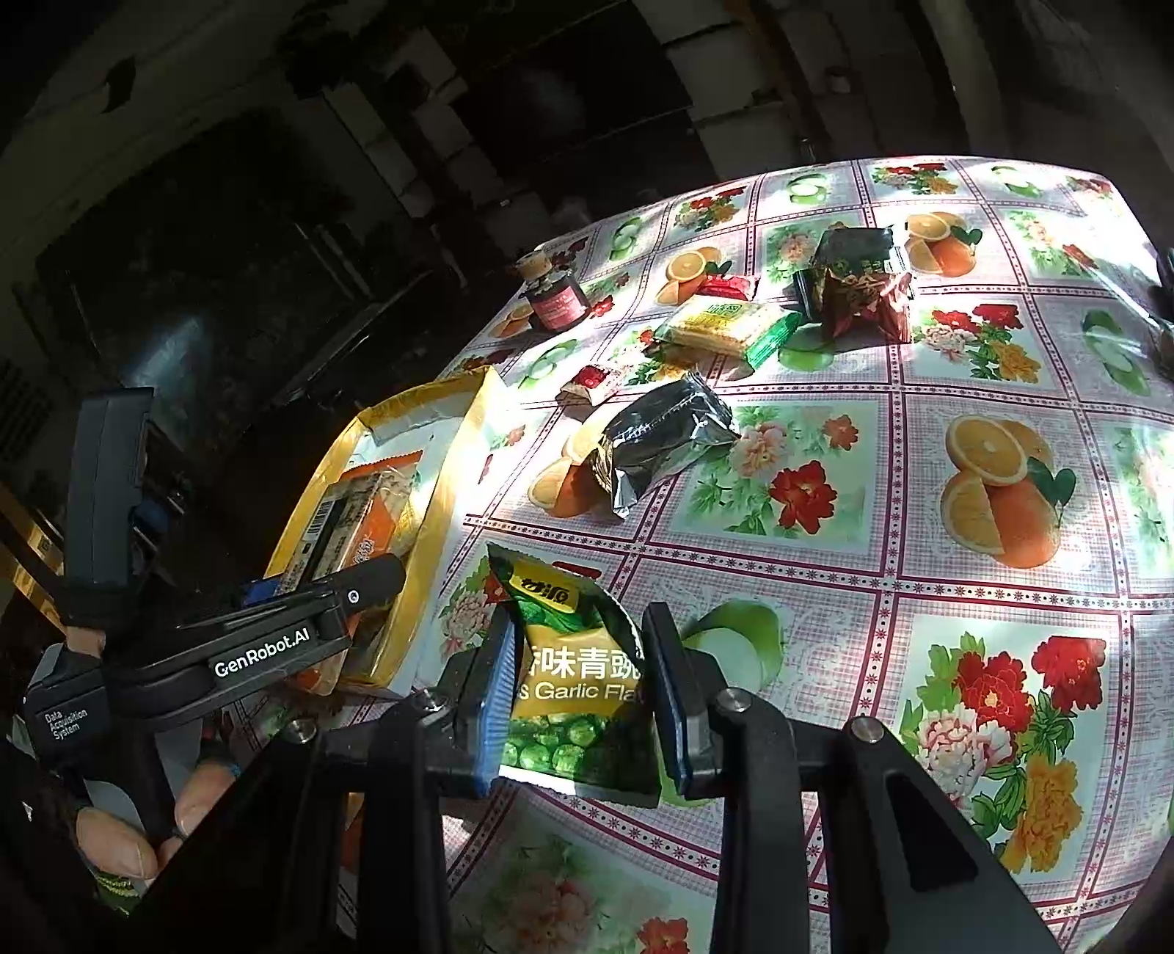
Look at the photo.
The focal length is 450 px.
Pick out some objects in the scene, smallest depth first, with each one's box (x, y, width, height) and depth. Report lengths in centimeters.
orange snack package: [277, 451, 145, 244]; 18.5 cm
black foil packet: [586, 371, 153, 148]; 24.1 cm
dark brown snack bag: [795, 227, 117, 116]; 25.2 cm
small red candy packet: [697, 274, 61, 28]; 32.9 cm
dark glass jar: [525, 271, 65, 62]; 44.0 cm

